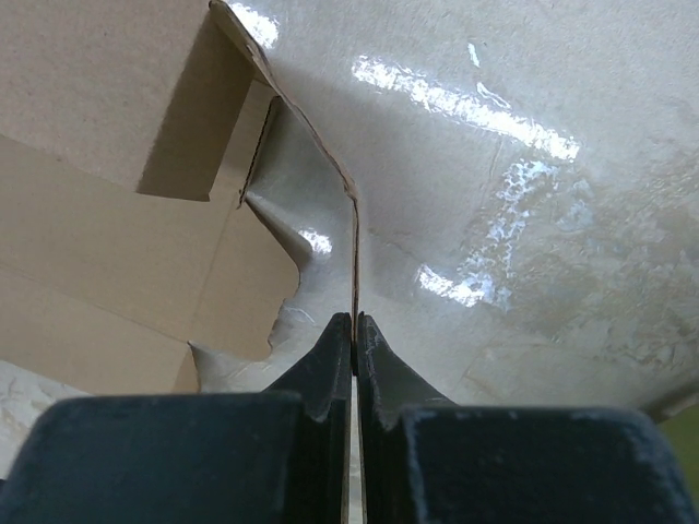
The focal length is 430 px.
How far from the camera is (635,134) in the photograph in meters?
0.189

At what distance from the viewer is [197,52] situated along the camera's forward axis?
0.101 metres

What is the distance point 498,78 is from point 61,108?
6.36 inches

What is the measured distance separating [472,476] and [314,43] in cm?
19.1

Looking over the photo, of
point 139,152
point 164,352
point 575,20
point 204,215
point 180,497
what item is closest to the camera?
point 180,497

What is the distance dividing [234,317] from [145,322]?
4.8 cm

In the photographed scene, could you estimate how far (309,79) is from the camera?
7.38 inches

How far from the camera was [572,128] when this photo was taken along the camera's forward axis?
0.620 ft

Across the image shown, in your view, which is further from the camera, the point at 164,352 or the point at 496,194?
the point at 164,352

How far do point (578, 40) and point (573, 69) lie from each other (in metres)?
0.011

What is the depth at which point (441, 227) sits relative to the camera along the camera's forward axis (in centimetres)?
20.7

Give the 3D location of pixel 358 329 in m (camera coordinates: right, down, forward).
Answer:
(0.000, 0.018, 0.125)

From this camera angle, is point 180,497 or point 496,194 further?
point 496,194

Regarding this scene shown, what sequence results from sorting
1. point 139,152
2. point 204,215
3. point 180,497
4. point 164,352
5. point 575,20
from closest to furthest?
point 180,497 < point 139,152 < point 575,20 < point 204,215 < point 164,352

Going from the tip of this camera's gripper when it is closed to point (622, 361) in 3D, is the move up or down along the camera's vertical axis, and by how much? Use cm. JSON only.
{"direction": "down", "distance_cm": 3.2}

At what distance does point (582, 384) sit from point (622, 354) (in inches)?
1.02

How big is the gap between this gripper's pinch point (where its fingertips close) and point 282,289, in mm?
80

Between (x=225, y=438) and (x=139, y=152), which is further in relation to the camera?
(x=139, y=152)

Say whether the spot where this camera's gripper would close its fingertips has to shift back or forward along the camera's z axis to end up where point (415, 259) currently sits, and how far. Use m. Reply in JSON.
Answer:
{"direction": "forward", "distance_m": 0.063}

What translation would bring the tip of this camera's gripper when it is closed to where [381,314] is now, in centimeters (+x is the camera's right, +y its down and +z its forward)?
(1.4, 0.6, 7.4)

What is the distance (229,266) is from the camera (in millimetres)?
216

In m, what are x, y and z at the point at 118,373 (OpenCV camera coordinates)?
(-0.133, 0.058, 0.236)

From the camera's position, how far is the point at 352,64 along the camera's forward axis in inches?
7.27

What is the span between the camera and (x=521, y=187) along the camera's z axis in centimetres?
19.8

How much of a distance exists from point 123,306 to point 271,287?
7.9 cm

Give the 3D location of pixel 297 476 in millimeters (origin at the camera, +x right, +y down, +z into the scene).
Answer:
(-6, 20, 40)

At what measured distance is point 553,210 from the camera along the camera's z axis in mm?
201
